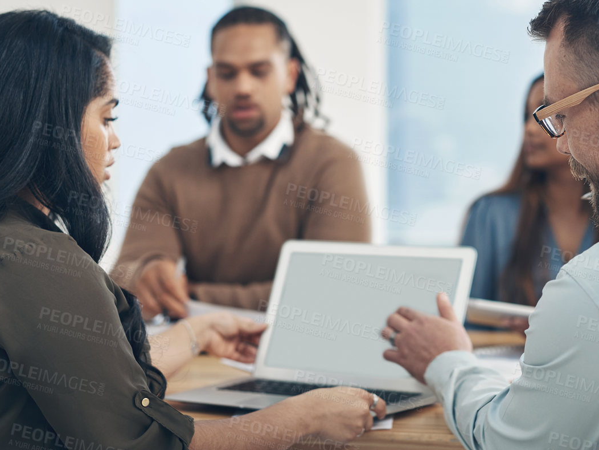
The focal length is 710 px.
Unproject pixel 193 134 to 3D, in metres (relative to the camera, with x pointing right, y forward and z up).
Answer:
(-0.54, 3.70, 0.47)

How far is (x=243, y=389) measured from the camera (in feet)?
4.04

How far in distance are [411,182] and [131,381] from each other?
3118 mm

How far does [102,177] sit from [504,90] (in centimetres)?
306

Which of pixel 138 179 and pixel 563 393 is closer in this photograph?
pixel 563 393

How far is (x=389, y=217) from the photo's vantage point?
3845 mm

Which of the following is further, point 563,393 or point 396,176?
point 396,176

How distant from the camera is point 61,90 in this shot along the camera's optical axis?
944mm

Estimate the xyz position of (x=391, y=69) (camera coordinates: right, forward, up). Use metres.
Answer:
(0.50, 3.77, 0.83)

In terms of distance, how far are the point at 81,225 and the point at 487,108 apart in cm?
311

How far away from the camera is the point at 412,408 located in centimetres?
113

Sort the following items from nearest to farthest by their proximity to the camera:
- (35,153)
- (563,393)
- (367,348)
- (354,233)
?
(563,393)
(35,153)
(367,348)
(354,233)

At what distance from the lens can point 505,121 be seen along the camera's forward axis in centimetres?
374

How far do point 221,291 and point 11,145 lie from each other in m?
1.10

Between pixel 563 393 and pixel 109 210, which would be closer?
pixel 563 393

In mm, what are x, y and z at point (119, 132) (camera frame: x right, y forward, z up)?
(-872, 3522, 450)

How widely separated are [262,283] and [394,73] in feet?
6.47

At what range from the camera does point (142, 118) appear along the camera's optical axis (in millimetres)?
3605

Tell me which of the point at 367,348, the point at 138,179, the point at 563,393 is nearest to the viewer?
the point at 563,393

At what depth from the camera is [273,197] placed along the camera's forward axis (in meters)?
2.22

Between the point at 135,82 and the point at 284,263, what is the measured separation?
2.43 meters

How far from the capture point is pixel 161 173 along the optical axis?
7.51 ft

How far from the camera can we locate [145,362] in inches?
40.7
